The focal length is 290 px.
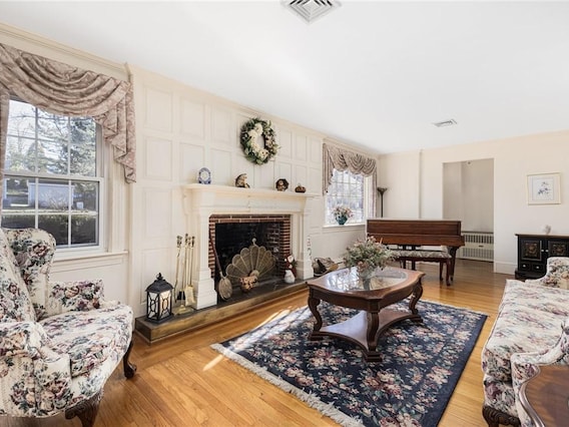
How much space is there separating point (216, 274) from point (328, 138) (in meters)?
3.17

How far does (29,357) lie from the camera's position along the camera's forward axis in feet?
4.26

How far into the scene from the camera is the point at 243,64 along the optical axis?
2708mm

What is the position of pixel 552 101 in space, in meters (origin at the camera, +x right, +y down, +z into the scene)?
(3.31, -1.38, 3.40)

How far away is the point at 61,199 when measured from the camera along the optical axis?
2.64 metres

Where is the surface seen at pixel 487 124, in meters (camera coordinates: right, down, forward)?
(3.17, -1.38, 4.34)

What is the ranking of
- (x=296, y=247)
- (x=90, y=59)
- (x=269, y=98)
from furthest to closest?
1. (x=296, y=247)
2. (x=269, y=98)
3. (x=90, y=59)

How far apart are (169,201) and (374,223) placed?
360cm

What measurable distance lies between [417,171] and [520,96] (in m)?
2.99

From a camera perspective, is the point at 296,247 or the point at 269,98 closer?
the point at 269,98

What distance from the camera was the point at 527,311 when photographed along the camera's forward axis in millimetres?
1933

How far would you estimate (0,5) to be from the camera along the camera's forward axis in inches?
80.4

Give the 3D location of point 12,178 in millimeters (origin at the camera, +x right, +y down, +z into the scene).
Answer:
(-2173, -278, 2403)

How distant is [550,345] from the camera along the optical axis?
1.46 metres

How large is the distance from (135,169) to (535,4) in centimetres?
338

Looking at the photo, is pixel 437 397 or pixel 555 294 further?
pixel 555 294

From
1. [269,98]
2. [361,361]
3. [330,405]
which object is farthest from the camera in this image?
[269,98]

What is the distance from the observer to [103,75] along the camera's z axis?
2.67 meters

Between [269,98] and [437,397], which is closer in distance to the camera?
[437,397]

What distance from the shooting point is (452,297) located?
377cm

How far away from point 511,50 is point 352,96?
5.01 ft

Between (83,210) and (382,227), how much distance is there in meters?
4.40

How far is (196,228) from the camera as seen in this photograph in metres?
3.28
